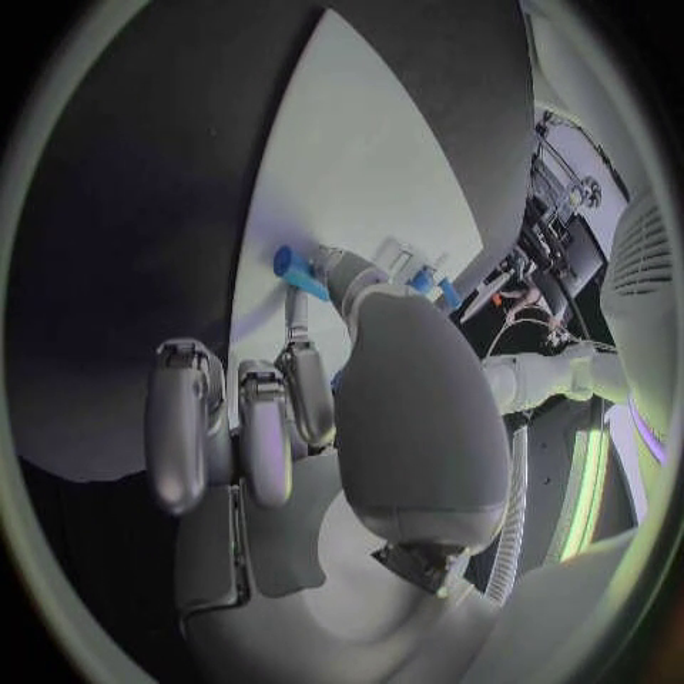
So how far away from us is the point at <345, 180> in this picture? I need it in cm.
8.7
Please tell me the depth of the point at <351, 218> as seen from the camera. I need it in cm.
11.0
What's the distance to the small blue peg at <295, 267> from the camera position? I need it in cm.
10.2
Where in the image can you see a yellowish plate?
Yellowish plate not visible
